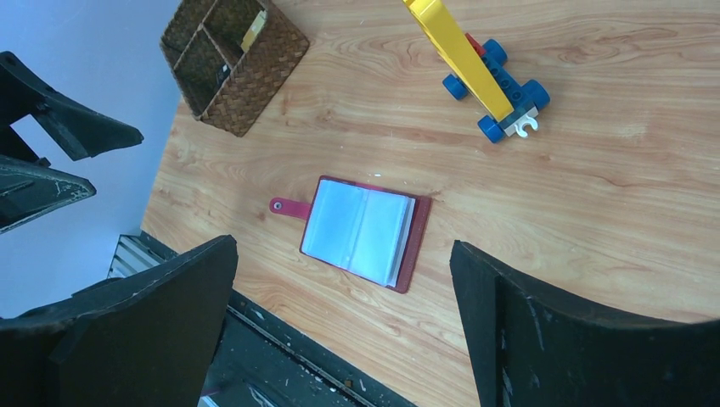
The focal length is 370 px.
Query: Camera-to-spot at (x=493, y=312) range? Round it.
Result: Roughly 10 centimeters.
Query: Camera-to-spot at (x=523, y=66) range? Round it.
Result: Roughly 35 centimeters.
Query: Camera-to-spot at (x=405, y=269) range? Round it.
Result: Roughly 38 centimeters.
